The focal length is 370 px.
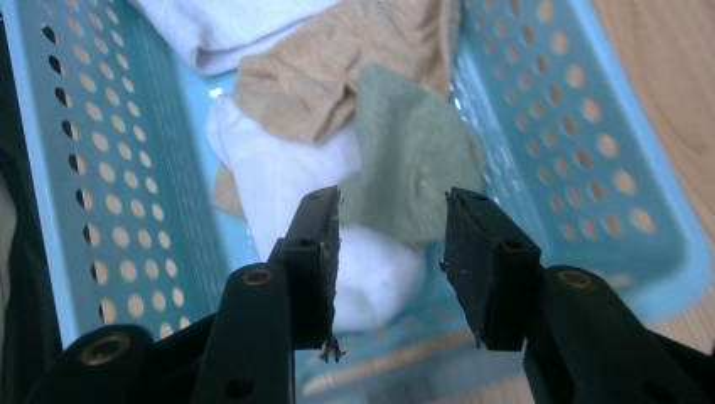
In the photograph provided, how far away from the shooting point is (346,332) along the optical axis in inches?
6.98

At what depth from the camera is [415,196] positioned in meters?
0.171

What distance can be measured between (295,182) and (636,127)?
0.141 metres

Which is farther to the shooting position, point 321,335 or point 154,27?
point 154,27

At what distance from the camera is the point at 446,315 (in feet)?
0.551

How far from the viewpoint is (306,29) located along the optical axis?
207mm

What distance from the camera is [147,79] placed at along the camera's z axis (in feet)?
0.716

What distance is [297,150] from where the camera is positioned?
18.8 centimetres

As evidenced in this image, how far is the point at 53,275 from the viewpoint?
4.89 inches

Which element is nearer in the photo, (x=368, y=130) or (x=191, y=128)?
(x=368, y=130)

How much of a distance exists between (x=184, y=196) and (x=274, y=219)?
6.5 cm

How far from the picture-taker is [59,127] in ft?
0.470

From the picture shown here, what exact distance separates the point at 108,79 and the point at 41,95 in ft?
0.161

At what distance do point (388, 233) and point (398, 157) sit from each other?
0.118ft

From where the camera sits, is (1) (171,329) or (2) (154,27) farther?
(2) (154,27)

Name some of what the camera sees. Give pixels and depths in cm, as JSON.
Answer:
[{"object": "tan sock", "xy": [338, 68], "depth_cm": 20.1}, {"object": "light blue perforated basket", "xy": [110, 169], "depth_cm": 16.4}, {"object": "green sock", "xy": [413, 159], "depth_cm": 17.5}]

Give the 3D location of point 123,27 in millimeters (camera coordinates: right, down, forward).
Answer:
(-137, -103, 214)

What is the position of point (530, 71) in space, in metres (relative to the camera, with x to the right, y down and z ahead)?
(0.081, -0.060, 0.169)
